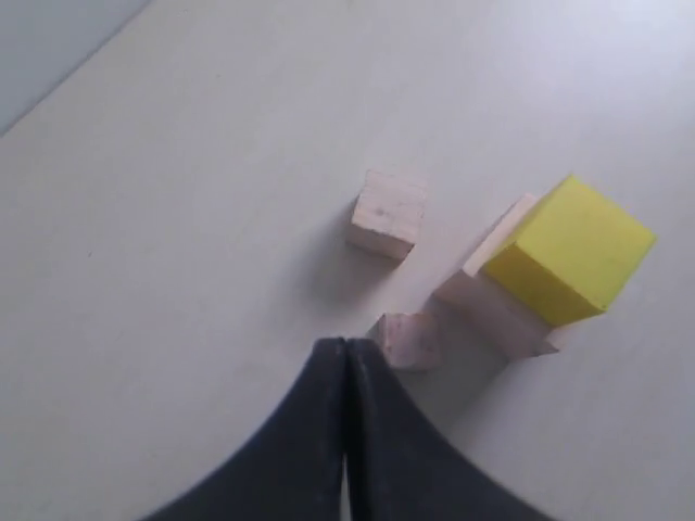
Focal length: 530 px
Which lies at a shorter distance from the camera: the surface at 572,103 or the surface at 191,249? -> The surface at 191,249
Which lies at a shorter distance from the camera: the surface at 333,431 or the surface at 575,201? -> The surface at 333,431
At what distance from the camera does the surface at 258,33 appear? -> 481 mm
